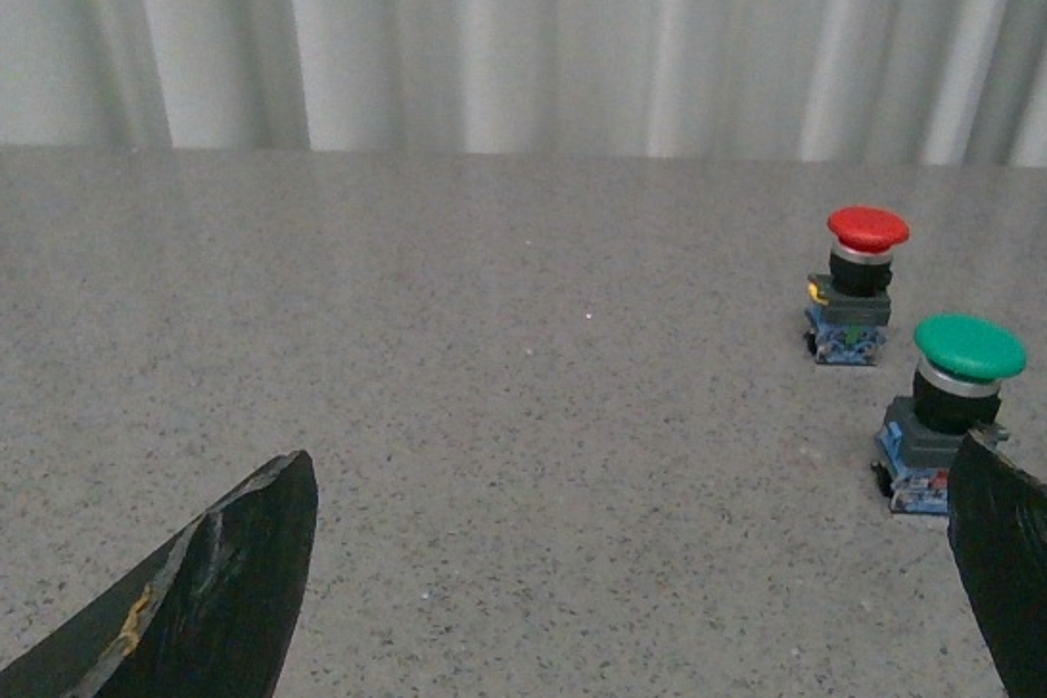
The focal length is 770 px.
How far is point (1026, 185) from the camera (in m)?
0.646
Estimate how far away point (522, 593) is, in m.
0.268
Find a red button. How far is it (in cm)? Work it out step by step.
Position in the image: (861, 229)
Edges: (831, 229), (907, 229)
Apparent span = 907 - 831 = 76 px
Actual span: about 3.6 cm
Depth = focal length * actual span / apparent span = 770 * 3.6 / 76 = 36.5 cm
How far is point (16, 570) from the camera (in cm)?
27.2
